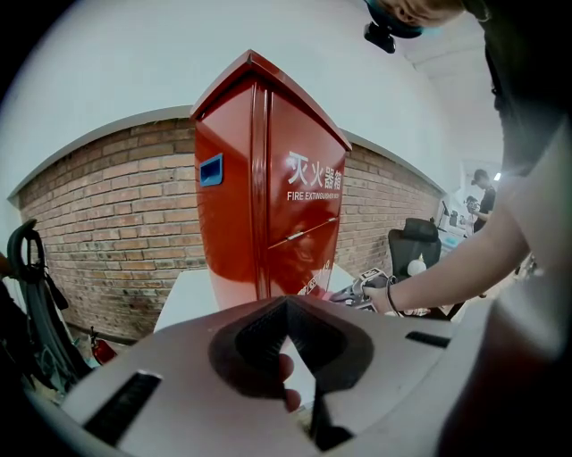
Find the depth of point (319, 253).
A. 308 millimeters
B. 505 millimeters
A.
Which is farther out, point (360, 307) or point (373, 177)?
A. point (373, 177)
B. point (360, 307)
A.
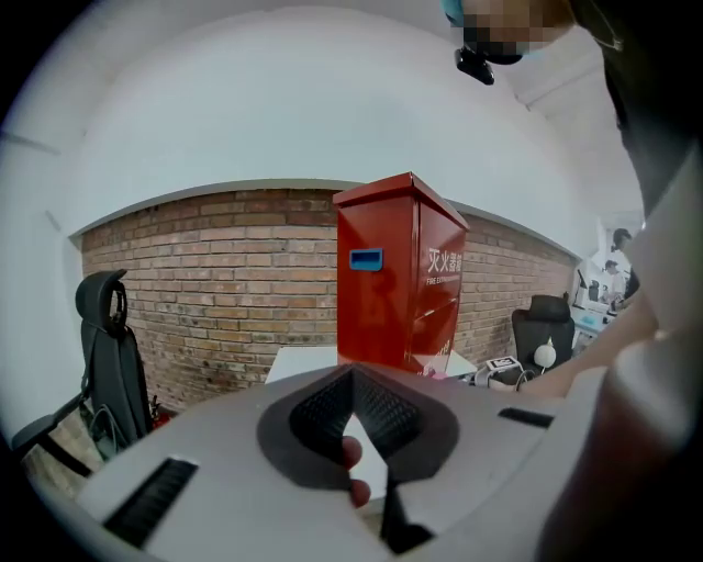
Find the depth of point (255, 142).
A. 457 millimeters
B. 835 millimeters
C. 1526 millimeters
A.
Which is farther out, point (477, 269) or point (472, 396)?
A. point (472, 396)
B. point (477, 269)
B.
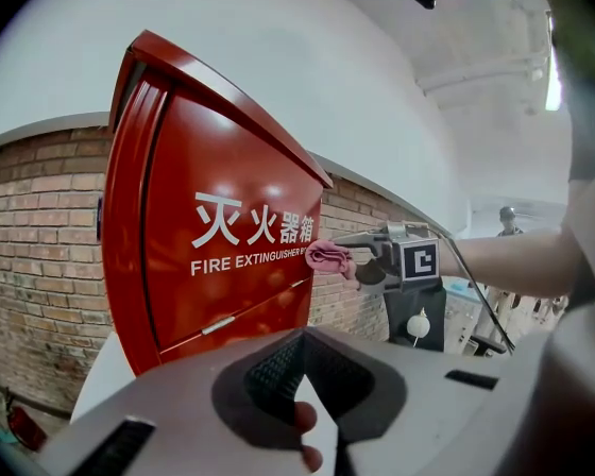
Find the depth of point (391, 312).
A. 867 millimeters
B. 428 millimeters
C. 1757 millimeters
D. 211 millimeters
A.
Which is farther out, point (434, 137) or point (327, 363)?
A. point (434, 137)
B. point (327, 363)
A.
